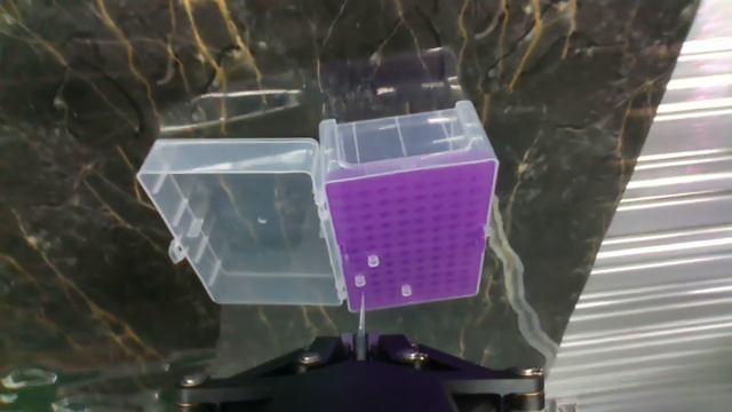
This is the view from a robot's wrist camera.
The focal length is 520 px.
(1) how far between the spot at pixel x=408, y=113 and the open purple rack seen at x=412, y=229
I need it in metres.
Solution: Close to 0.060 metres.
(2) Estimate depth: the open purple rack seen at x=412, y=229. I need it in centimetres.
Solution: The open purple rack seen at x=412, y=229 sits about 26.8 centimetres away.
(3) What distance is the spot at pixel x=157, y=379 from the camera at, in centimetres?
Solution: It's 46.6 centimetres away.
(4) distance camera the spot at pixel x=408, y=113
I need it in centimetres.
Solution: Maybe 26.7 centimetres.
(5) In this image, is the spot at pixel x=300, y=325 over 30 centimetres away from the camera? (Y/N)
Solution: Y.
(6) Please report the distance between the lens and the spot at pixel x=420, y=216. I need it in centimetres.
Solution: Its depth is about 26.1 centimetres.
